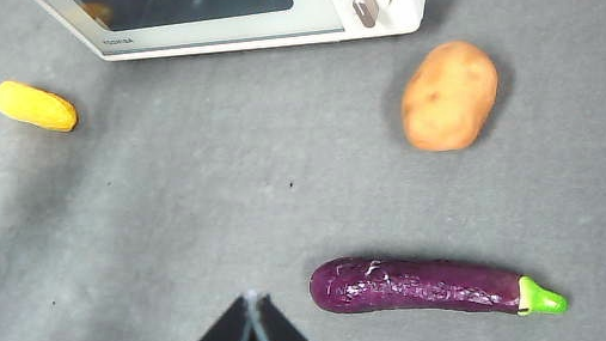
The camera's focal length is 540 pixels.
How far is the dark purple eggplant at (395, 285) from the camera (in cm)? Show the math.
Physical size ≈ 15.8 cm
Edges: (310, 284), (542, 287)
Size in pixels = √((542 - 310)² + (287 - 284)²) = 232 px
Depth = focal length × physical size / size in pixels = 540 × 15.8 / 232 = 36.8 cm
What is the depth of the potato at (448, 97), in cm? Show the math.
Physical size ≈ 8.7 cm
Edges: (423, 149), (474, 46)
Size in pixels = √((474 - 423)² + (149 - 46)²) = 115 px
Depth = focal length × physical size / size in pixels = 540 × 8.7 / 115 = 40.9 cm
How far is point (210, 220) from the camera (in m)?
0.52
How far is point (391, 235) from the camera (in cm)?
43.5
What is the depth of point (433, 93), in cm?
40.4
